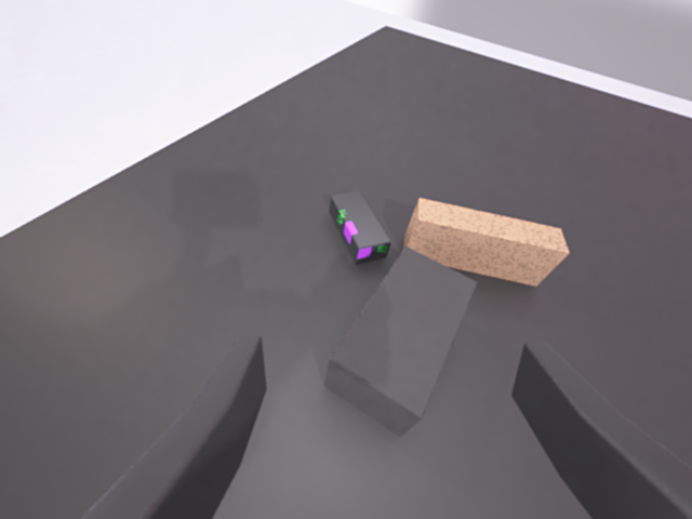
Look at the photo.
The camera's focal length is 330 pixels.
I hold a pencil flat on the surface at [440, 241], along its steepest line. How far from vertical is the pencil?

0 deg

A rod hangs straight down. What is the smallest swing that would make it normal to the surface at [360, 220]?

0 deg

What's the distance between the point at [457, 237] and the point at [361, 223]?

7 cm

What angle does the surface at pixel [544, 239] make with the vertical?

90 deg

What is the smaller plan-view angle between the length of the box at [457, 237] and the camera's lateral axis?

11 deg

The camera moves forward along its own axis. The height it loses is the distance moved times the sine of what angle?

50 deg

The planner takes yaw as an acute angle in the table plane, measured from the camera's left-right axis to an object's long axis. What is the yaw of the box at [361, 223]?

69 deg

